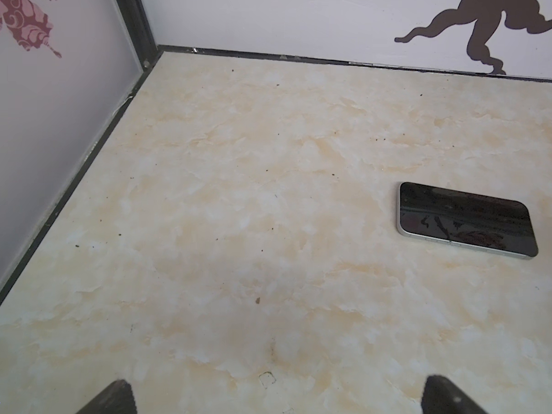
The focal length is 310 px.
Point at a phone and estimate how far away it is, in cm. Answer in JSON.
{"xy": [476, 221], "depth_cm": 34.8}
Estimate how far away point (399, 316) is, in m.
0.301
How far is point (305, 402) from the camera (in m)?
0.265
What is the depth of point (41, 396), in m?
0.273
